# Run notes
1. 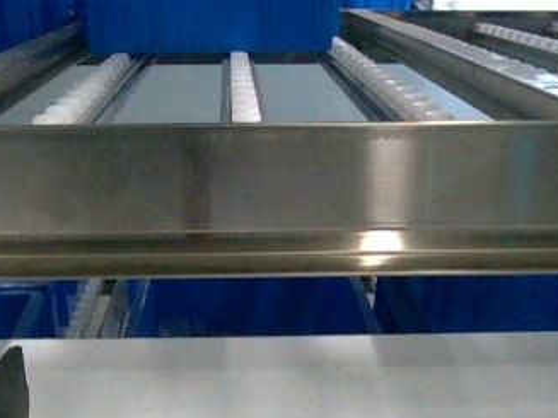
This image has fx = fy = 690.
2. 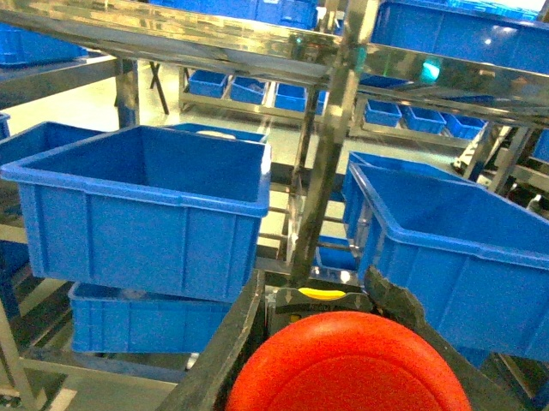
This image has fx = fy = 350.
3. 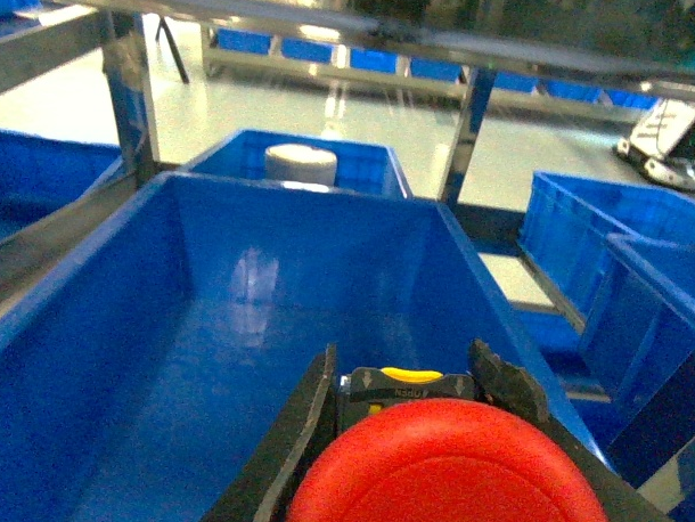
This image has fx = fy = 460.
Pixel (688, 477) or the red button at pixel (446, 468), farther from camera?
pixel (688, 477)
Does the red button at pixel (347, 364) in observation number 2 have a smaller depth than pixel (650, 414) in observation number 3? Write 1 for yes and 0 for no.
1
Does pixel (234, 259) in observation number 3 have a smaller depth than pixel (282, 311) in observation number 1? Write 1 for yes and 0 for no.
1
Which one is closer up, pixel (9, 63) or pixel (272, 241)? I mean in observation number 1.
pixel (272, 241)
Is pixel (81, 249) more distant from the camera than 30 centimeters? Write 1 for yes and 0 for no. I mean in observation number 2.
1
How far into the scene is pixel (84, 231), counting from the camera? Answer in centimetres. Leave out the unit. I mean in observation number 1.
41.0
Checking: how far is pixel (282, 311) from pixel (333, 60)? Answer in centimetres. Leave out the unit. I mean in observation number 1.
49.4
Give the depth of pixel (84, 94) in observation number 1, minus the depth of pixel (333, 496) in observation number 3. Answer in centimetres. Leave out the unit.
56.0
